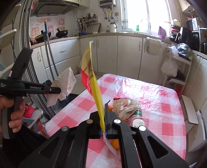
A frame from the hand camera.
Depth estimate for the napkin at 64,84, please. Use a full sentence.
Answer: In camera coordinates, the napkin at 64,84 has a depth of 20cm.
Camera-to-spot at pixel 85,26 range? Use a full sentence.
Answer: The photo places the spot at pixel 85,26 at a depth of 145cm.
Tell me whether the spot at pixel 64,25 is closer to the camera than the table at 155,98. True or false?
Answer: False
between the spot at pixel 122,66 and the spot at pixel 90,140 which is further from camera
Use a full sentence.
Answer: Of the spot at pixel 122,66 and the spot at pixel 90,140, the one farther from the camera is the spot at pixel 122,66.
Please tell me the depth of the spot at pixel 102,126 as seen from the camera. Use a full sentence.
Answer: Seen from the camera, the spot at pixel 102,126 lies at a depth of 7cm.
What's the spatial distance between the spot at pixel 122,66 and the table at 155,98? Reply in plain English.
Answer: Straight-line distance, the spot at pixel 122,66 to the table at 155,98: 98cm.
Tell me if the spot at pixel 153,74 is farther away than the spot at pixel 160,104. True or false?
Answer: True
